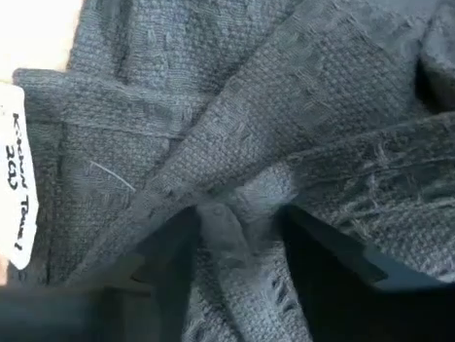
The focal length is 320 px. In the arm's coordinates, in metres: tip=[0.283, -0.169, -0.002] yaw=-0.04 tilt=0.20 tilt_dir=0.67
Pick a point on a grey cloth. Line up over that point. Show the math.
Grey cloth: pixel (242, 102)
Where the gripper would land: (243, 221)
Error right in the picture ≈ -0.002 m
Error up in the picture ≈ 0.040 m
Picture right, in the arm's axes = (cos(yaw), sin(yaw)) = (cos(-0.04), sin(-0.04)) = (0.999, -0.040)
Picture up, in the arm's axes = (-sin(yaw), cos(yaw)) = (0.040, 0.999)
Move = error right × picture right + error up × picture up = -0.002 × (0.999, -0.040) + 0.040 × (0.040, 0.999) = (0.000, 0.040) m
Target = tip + move = (0.283, -0.169) + (0.000, 0.040) = (0.283, -0.129) m
Length of the move = √(0.000² + 0.040²) = 0.040 m
Lined up to begin with (within 0.02 m)? 0.040 ≥ 0.02, so no
